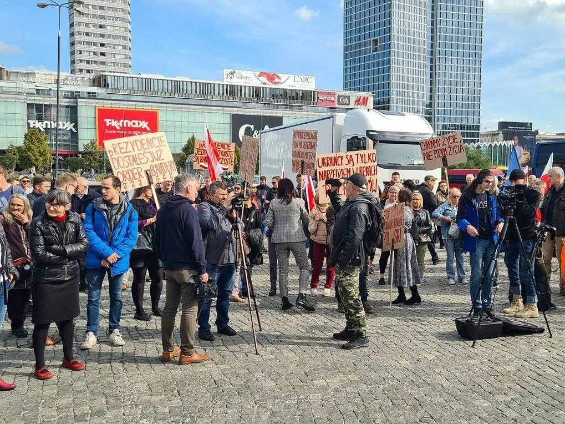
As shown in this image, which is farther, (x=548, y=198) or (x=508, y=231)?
(x=548, y=198)

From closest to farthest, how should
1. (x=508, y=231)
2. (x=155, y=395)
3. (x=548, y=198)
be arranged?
(x=155, y=395) → (x=508, y=231) → (x=548, y=198)

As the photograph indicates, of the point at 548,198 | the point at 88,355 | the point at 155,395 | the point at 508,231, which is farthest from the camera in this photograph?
the point at 548,198

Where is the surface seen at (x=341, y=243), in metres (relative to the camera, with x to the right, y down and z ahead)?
(0.68, 0.37, 6.35)

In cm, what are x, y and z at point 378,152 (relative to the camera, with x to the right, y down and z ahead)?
(332, -204, 1891)

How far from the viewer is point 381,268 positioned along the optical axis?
10.1 meters

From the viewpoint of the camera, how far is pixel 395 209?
27.7 ft

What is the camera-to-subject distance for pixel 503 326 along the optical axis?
22.0 feet

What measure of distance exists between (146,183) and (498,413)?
20.8 ft

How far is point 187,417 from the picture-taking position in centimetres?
445

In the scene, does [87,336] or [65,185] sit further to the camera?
[65,185]

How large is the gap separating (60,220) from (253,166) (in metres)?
6.14

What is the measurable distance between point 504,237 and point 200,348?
13.0ft

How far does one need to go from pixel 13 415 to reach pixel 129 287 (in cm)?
610

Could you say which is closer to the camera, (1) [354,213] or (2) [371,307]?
(1) [354,213]

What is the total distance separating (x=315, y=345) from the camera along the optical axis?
6434 millimetres

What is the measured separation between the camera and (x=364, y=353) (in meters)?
6.09

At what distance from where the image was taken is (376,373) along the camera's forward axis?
543 cm

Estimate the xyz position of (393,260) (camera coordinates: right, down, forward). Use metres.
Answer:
(1.83, 0.79, 8.96)

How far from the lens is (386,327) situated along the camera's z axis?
722 centimetres

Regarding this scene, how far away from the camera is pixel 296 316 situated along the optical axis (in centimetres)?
787

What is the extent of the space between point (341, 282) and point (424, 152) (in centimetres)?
896

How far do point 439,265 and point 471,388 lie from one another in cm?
779
